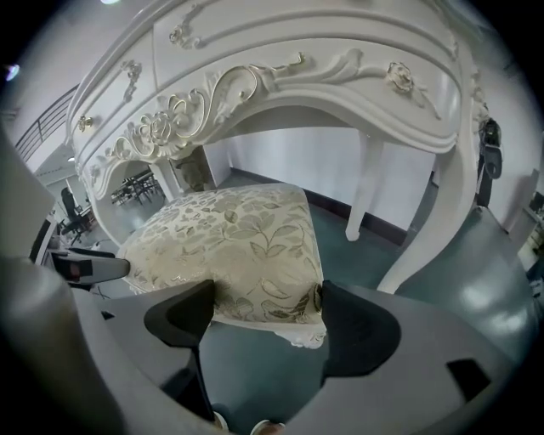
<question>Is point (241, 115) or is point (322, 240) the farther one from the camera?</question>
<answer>It would be point (322, 240).</answer>
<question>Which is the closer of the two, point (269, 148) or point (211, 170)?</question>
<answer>Closer: point (269, 148)</answer>
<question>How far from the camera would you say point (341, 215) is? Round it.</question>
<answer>Looks like 81 centimetres.</answer>
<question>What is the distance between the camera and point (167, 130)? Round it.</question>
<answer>11 centimetres from the camera.</answer>
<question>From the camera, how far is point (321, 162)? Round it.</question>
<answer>That's 79 centimetres.</answer>
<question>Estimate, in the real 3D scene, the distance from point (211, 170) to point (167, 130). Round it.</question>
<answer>Roughly 167 centimetres in a straight line.</answer>
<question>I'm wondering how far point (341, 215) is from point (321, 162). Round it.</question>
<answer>39 centimetres or so.</answer>
